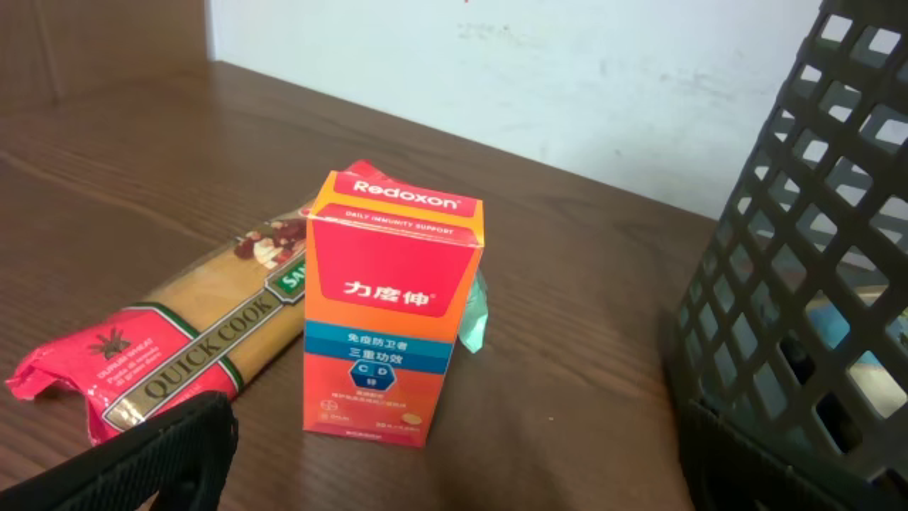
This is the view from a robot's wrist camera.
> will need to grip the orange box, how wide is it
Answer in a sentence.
It's about 6.6 cm across.
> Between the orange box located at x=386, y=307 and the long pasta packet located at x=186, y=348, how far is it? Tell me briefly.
Just about 12.7 cm.
